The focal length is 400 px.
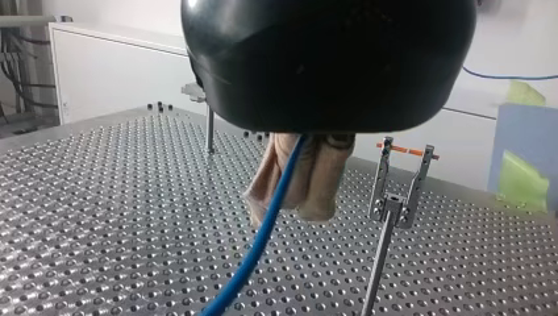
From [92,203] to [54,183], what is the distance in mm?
75

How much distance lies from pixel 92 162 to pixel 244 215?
0.25 metres

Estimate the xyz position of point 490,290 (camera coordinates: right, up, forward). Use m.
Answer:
(0.210, -0.122, 0.408)

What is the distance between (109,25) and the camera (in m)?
1.73

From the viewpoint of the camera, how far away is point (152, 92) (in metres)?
1.49

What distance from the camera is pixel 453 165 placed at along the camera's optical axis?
1.06 m

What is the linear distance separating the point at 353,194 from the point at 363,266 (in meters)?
0.17

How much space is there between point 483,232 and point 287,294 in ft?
0.96

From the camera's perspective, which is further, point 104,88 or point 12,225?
point 104,88

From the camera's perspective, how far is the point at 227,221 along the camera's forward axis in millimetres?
468

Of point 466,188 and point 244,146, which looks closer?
point 466,188

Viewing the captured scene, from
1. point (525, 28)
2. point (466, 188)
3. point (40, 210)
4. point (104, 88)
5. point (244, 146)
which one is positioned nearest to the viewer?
point (40, 210)

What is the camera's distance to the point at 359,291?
381 millimetres

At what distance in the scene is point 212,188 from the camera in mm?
544

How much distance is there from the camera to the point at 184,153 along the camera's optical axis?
25.39 inches

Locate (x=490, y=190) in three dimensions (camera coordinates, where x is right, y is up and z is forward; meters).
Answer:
(0.346, -0.033, 0.673)

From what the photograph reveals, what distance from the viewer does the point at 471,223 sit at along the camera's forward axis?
20.88 inches
